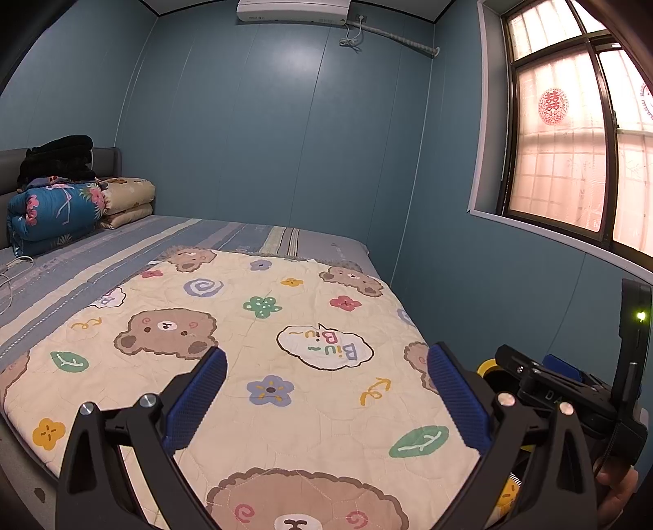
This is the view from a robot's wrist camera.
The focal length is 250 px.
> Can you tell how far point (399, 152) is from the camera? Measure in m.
1.647
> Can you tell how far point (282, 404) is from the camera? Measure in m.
0.347
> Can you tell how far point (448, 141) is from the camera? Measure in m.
1.217
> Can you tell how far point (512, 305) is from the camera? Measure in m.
0.671
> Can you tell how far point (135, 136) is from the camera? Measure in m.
1.487
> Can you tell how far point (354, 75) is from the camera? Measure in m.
1.431
